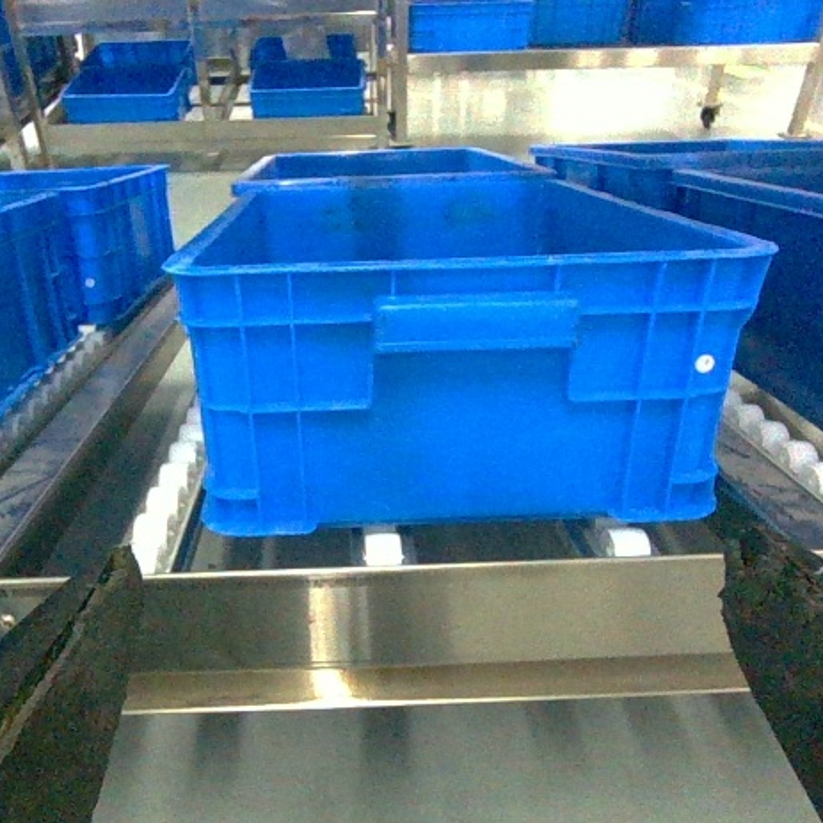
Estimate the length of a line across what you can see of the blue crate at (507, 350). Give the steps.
Physical span ≈ 29.0 cm
Opposite edges: (196, 361), (734, 342)
Span in the image = √((734 - 196)² + (361 - 342)²) = 538 px
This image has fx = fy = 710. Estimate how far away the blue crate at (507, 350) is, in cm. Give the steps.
Depth = focal length × physical span / span in the image = 710 × 29.0 / 538 = 38.3 cm
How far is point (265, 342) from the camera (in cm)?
37.1
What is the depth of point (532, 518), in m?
0.434
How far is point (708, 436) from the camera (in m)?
0.406
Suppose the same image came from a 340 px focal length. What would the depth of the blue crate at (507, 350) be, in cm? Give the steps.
Depth = focal length × physical span / span in the image = 340 × 29.0 / 538 = 18.3 cm
